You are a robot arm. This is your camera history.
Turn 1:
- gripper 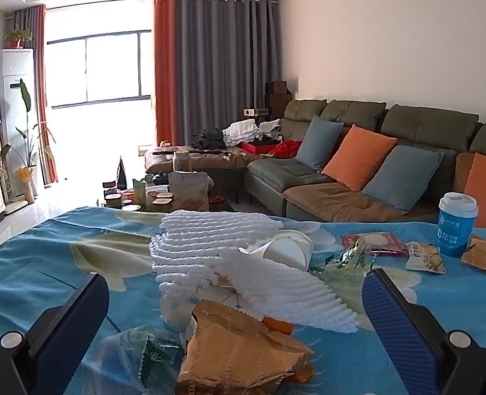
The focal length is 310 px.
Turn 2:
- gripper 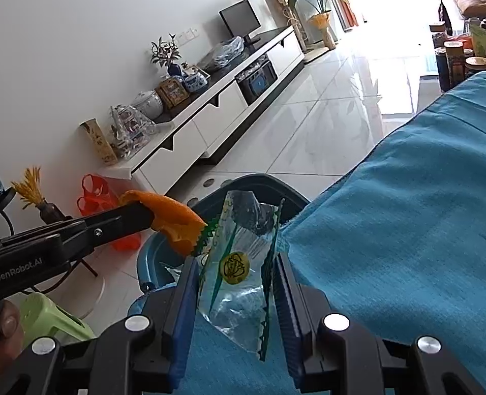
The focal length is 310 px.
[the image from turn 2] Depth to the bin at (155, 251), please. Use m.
Seen from the camera, the bin at (155, 251) lies at a depth of 0.33 m.

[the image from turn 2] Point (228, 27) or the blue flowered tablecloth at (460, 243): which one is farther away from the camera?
Between point (228, 27) and the blue flowered tablecloth at (460, 243), the one lying at greater depth is point (228, 27).

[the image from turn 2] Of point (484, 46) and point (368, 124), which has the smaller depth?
The nearer to the camera, of point (484, 46) and point (368, 124), is point (484, 46).

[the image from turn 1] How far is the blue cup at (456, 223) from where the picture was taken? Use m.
Relative to the camera, the blue cup at (456, 223) sits at a depth of 0.34 m.

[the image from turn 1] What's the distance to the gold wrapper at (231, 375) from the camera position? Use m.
The estimated depth of the gold wrapper at (231, 375) from the camera is 0.16 m.

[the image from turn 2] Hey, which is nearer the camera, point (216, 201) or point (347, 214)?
Of point (216, 201) and point (347, 214), the one in front from the camera's view is point (347, 214).

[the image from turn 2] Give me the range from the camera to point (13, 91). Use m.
The camera is separated from point (13, 91) by 1.22 m.

